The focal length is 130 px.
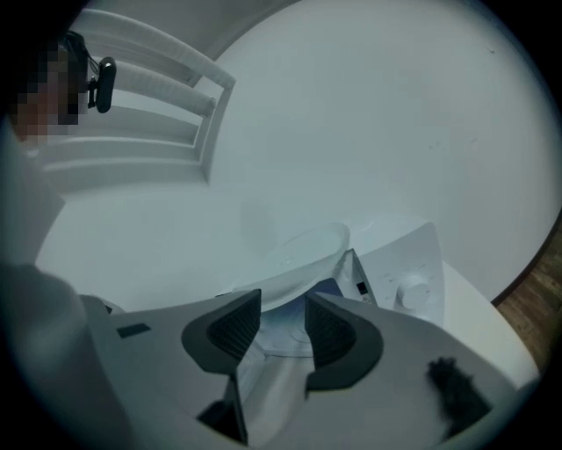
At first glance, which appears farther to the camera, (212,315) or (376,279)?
(376,279)

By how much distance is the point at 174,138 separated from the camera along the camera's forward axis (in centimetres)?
79.0

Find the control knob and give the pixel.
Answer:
(412, 289)

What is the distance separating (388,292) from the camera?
4.95 inches

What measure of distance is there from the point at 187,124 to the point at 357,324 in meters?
1.38

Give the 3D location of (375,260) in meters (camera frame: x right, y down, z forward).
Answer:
(0.107, 0.040, 0.129)

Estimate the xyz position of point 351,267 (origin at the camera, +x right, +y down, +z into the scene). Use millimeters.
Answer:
(101, 60, 171)

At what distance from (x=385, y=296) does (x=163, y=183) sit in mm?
1004

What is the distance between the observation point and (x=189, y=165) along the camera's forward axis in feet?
2.67

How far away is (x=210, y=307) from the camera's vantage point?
67mm

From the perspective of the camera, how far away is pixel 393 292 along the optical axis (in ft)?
0.40

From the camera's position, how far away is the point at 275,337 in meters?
0.34

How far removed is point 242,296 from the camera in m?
0.09

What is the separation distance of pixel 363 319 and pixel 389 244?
104mm

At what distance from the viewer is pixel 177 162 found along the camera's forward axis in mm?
747

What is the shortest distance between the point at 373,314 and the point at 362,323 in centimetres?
1.4
